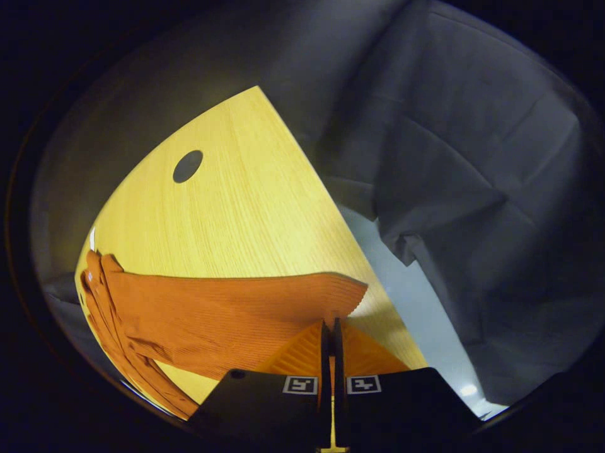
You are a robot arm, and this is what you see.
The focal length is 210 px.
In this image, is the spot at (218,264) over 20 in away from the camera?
No
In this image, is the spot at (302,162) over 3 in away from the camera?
Yes
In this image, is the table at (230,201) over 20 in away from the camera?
No
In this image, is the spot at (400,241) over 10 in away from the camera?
Yes
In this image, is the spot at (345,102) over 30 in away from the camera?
No
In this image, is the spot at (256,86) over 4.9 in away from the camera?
Yes
